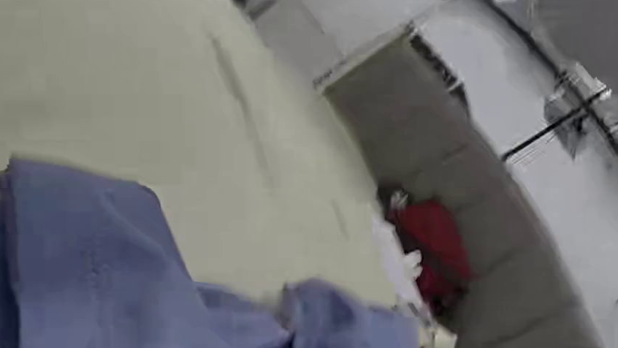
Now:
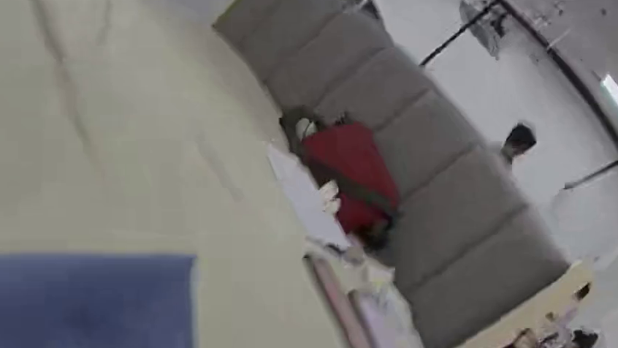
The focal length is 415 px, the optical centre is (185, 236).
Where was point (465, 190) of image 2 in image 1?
[528, 278]
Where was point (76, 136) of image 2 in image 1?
[263, 172]
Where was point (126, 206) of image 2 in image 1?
[295, 233]
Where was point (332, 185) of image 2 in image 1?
[416, 254]
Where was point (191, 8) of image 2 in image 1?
[298, 67]
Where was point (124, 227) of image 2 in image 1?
[295, 247]
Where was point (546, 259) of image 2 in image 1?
out of view
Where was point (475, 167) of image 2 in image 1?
[539, 259]
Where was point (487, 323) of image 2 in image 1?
out of view
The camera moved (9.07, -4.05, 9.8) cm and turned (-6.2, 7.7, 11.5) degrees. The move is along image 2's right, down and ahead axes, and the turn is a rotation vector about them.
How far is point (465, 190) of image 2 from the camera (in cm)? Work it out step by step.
Match in image 1: (528, 278)
Lens distortion: too large to triangulate
Depth ≈ 71.7 cm
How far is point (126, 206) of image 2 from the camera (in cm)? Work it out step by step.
Match in image 1: (295, 233)
Lens distortion: small
Corrected for the turn = (295, 233) rotated by (6.2, -7.7, -11.5) degrees = (231, 173)
Disparity in x = 231 − 126 = 105 px
Pixels from centre = 231 − 185 = 46 px
Depth = (focal length × move right − pixels from centre × move ahead) ÷ disparity = (415 × 9.07 − 46 × 9.8) ÷ 105 = (3764.05 − 450.8) ÷ 105 = 3313.25 ÷ 105 = 31.6 cm
